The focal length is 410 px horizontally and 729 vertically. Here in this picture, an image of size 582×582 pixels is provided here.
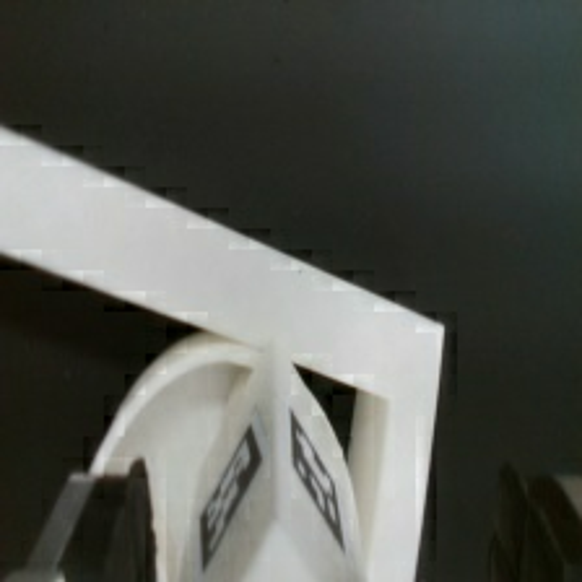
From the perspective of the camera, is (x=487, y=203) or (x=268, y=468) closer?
(x=268, y=468)

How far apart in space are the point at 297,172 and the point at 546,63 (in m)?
0.131

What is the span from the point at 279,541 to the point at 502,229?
0.163 m

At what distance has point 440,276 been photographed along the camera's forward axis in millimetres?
192

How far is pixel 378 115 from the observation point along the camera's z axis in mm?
182

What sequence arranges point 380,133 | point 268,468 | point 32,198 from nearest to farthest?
point 268,468 < point 32,198 < point 380,133

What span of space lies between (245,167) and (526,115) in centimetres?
13.8

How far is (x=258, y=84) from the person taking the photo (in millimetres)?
169

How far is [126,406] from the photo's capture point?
134 mm

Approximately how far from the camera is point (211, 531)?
0.103m

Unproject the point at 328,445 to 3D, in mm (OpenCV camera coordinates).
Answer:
(11, 30, 138)

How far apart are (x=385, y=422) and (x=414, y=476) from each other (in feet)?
0.056

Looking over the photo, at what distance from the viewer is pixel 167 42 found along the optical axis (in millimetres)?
160

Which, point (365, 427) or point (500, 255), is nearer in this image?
point (365, 427)

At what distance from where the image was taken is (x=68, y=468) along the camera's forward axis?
6.07 inches

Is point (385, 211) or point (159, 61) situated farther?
point (385, 211)

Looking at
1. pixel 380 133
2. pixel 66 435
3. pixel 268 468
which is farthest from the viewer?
pixel 380 133

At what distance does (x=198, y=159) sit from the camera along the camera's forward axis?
163 mm

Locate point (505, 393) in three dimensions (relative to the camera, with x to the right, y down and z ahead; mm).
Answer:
(103, 30, 202)

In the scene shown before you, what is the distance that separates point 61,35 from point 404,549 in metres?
0.167

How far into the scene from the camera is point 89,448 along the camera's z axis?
15.6 centimetres

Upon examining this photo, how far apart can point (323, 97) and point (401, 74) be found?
1.47 inches

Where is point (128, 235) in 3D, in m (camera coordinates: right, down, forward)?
(-0.053, -0.009, 0.130)
